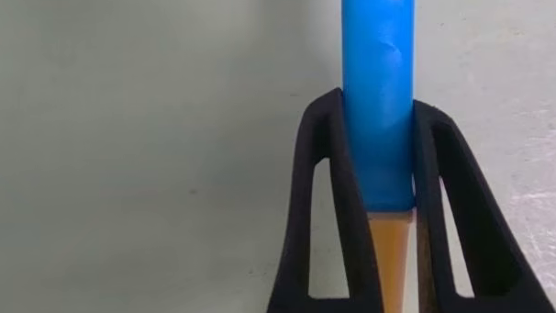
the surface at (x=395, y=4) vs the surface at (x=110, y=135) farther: the surface at (x=110, y=135)
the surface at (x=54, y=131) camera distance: 17 cm
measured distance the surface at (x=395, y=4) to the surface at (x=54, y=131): 11 cm
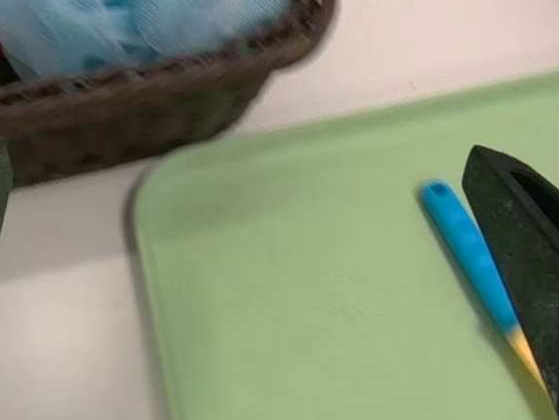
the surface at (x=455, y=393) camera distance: 27 cm
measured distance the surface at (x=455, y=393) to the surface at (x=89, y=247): 17 cm
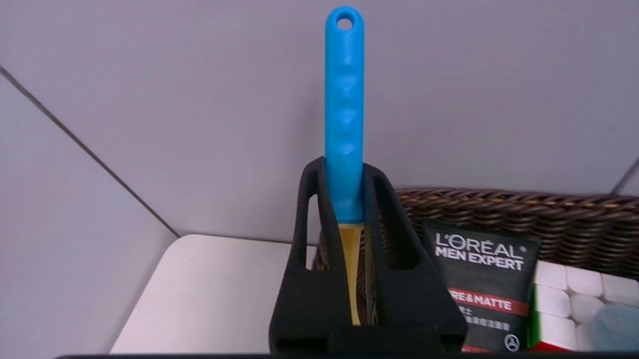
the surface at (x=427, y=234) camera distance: 23 cm
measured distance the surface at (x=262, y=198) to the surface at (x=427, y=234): 15 cm
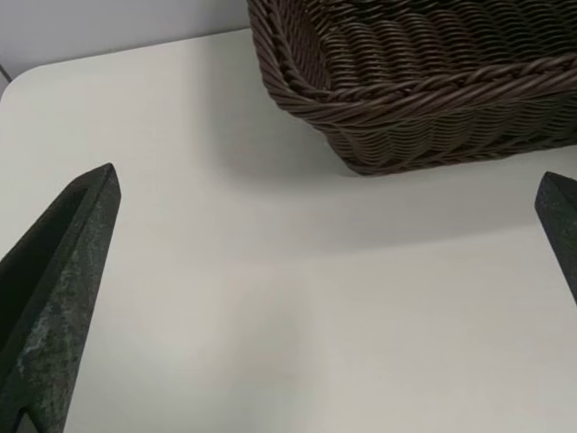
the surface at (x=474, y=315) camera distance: 29 cm
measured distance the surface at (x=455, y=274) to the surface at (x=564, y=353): 6 cm
